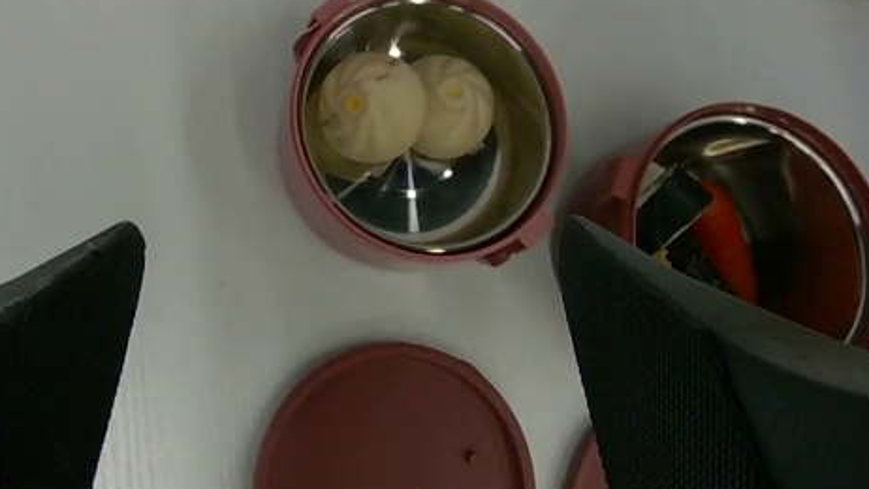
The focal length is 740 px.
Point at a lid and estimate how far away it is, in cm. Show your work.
Pixel: (392, 461)
Opposite edges: (258, 467), (531, 467)
Apparent span = 531 - 258 = 273 px
Physical span ≈ 14.2 cm
Depth = focal length × physical span / apparent span = 740 × 14.2 / 273 = 38.5 cm
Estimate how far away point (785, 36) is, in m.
0.50
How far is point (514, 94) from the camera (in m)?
0.41
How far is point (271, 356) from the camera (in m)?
0.39
